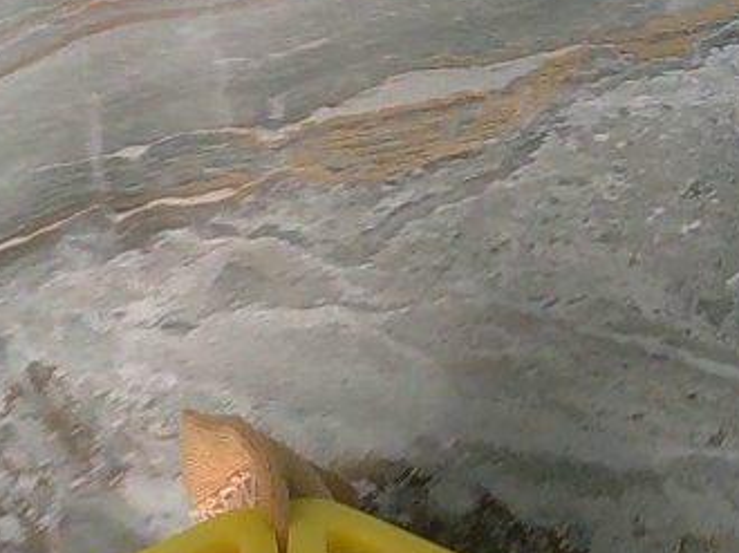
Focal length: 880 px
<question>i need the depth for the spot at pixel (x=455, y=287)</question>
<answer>18 centimetres</answer>
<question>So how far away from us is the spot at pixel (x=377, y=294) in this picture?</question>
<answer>19 centimetres</answer>
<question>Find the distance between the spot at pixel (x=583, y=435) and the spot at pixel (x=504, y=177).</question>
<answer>5 centimetres</answer>
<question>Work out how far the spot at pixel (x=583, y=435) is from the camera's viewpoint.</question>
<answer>18 centimetres</answer>
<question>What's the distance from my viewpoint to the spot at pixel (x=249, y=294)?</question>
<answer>20 centimetres</answer>
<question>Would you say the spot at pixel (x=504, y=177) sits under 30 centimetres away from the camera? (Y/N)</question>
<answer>Y</answer>
